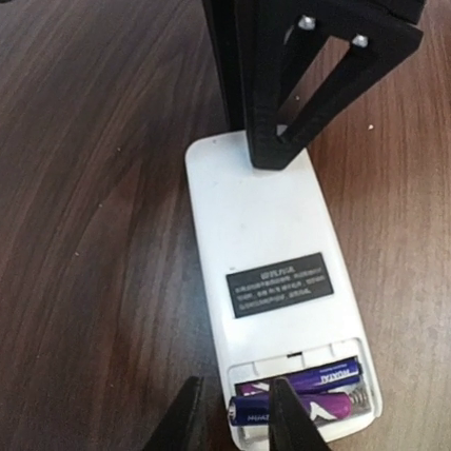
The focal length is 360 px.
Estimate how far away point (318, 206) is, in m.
0.138
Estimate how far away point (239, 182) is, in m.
0.145
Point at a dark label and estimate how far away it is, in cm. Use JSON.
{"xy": [293, 281], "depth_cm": 12.5}
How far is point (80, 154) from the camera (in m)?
0.182
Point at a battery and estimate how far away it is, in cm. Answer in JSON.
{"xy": [326, 377], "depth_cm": 11.0}
